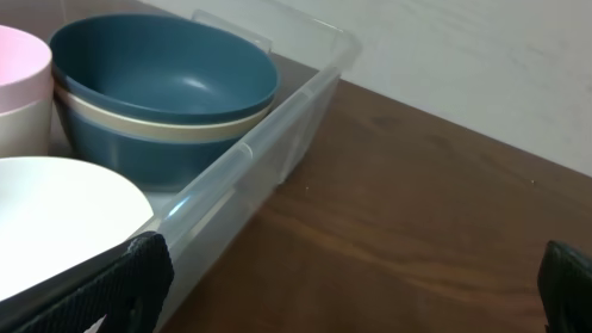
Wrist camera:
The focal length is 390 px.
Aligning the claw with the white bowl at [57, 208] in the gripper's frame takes 16.8 cm left and 6.2 cm down.
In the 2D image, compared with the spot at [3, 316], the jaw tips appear higher.
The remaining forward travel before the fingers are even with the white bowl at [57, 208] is 10.8 cm.
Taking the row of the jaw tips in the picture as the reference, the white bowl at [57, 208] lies above it.
